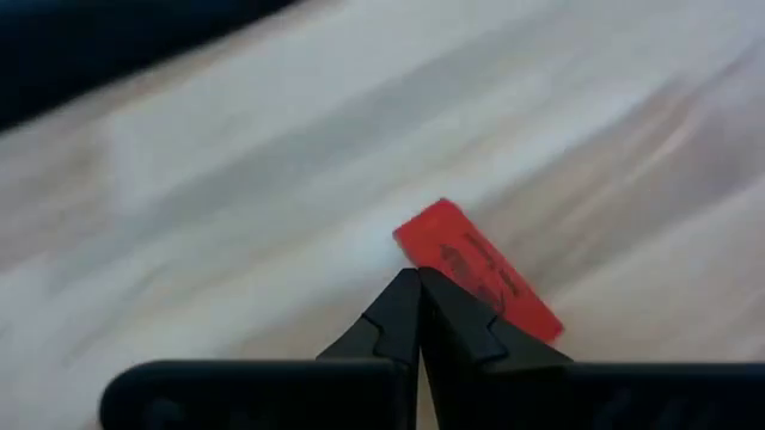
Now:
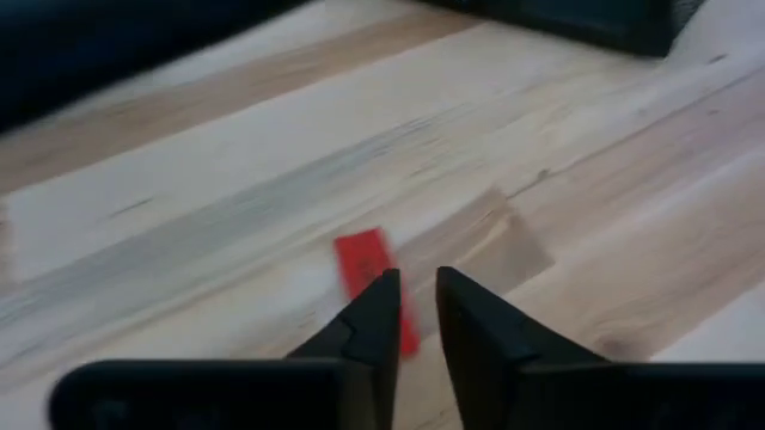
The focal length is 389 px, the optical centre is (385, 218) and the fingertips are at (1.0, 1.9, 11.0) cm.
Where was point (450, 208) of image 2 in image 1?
[602, 116]
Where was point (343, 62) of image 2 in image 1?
out of view
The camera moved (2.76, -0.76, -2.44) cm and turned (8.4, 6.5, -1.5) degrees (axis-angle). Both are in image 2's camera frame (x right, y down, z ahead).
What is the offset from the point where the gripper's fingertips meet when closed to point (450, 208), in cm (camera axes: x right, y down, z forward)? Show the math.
Same point in image 1: (602, 116)
Lens distortion: small
Corrected for the turn = (602, 116) rotated by (-8.4, -6.5, 1.5) degrees = (544, 184)
Shift in x = 544 - 450 = 94 px
Pixels from centre = 544 - 385 = 159 px
Depth = (focal length · move right - pixels from centre · move ahead) / shift = (389 · 2.76 - 159 · (-2.44)) / 94 = (1073.64 - (-387.96)) / 94 = 1461.6 / 94 = 15.5 cm
Right of the camera = (x - centre x) · depth / focal length = (450 - 385) · 15.5 / 389 = 2.6 cm
Down from the camera = (y - centre y) · depth / focal length = (208 - 218) · 15.5 / 389 = -0.4 cm
Offset = (right, down, depth) - fingertips = (2.6, -0.4, 15.5) - (1.0, 1.9, 11.0) = (1.6, -2.3, 4.5) cm
Would closing now pinch that exact spot? no
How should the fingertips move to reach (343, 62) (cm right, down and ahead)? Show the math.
Same point in image 1: out of view, so can't triangulate
Estimated depth ≈ 20.1 cm
Right of the camera = (x - centre x) · depth / focal length = (343 - 385) · 20.1 / 389 = -2.2 cm
Down from the camera = (y - centre y) · depth / focal length = (62 - 218) · 20.1 / 389 = -8.1 cm
Offset = (right, down, depth) - fingertips = (-2.2, -8.1, 20.1) - (1.0, 1.9, 11.0) = (-3.2, -10.0, 9.1) cm
Would closing now pinch that exact spot? no
